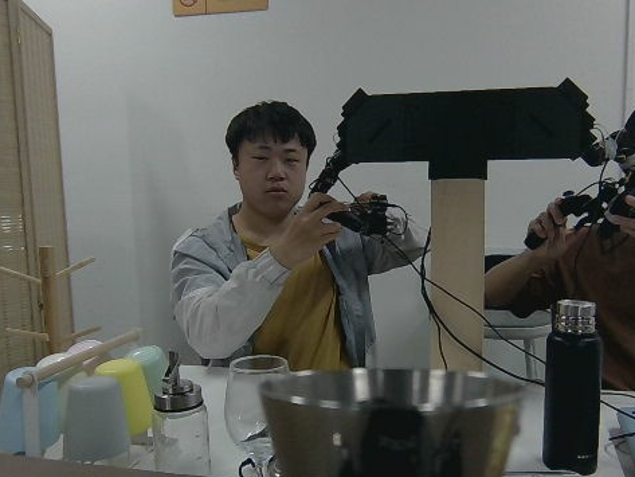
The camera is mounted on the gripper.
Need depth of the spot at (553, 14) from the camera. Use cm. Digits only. 224
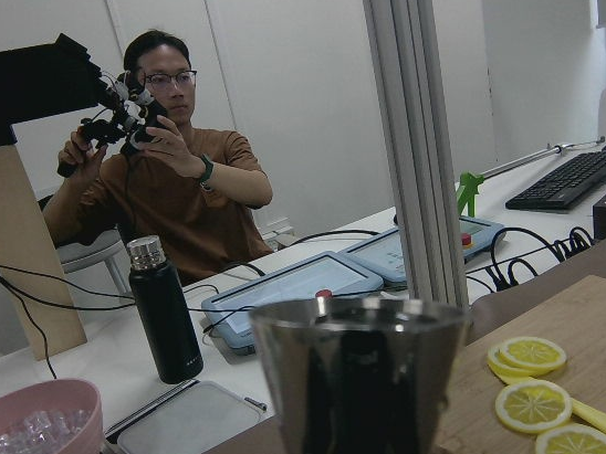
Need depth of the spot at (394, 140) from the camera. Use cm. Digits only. 51
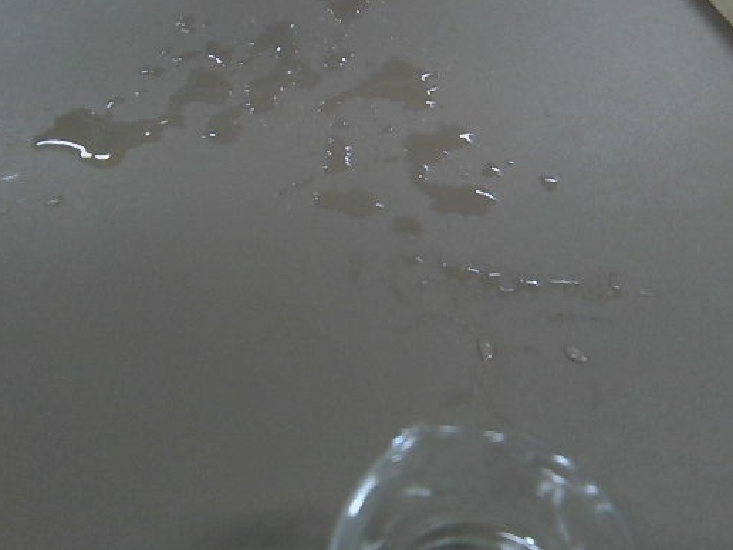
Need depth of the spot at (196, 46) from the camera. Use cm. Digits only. 33
